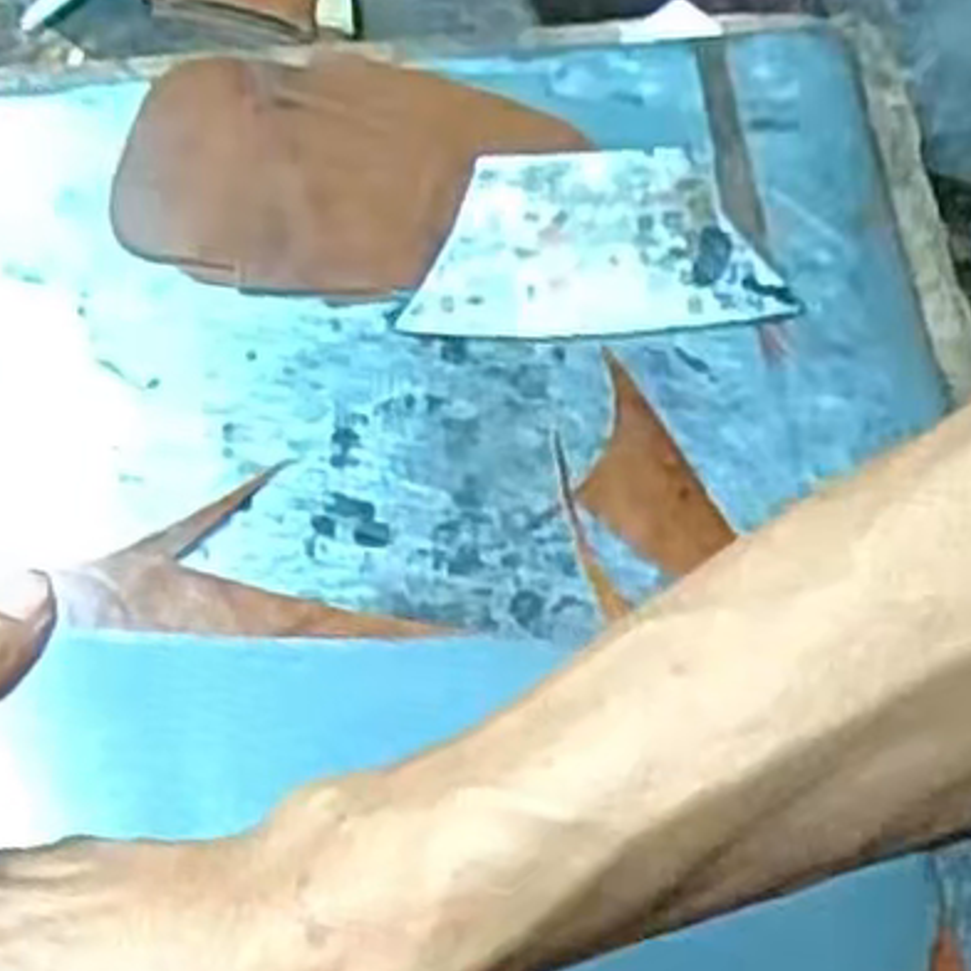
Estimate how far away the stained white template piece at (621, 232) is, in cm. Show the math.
Edge pixels: (396, 316), (798, 301)
Physical span ≈ 13.1 cm
Span in the image = sqrt((798 - 396)^2 + (316 - 301)^2) = 402 px
Focal length ≈ 1630 px
Depth = focal length * physical span / span in the image = 1630 * 13.1 / 402 = 53.1 cm
